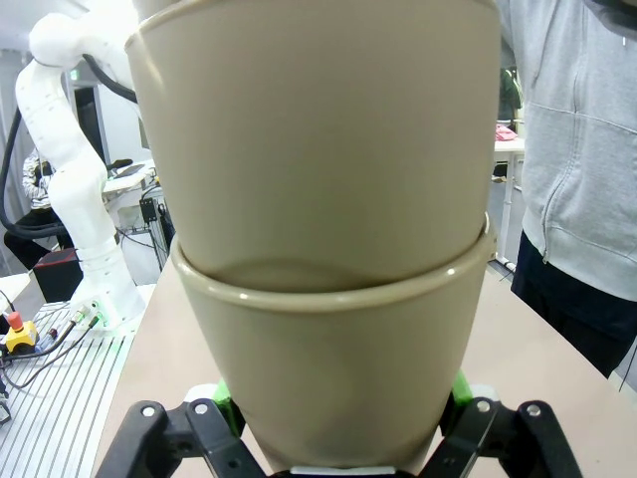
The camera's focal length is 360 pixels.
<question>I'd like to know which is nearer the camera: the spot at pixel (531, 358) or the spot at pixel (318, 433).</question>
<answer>The spot at pixel (318, 433).</answer>
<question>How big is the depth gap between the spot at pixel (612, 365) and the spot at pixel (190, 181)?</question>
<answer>~453 millimetres.</answer>
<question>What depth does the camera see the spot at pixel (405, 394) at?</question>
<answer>~78 millimetres.</answer>
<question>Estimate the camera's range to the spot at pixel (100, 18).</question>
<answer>~541 millimetres.</answer>
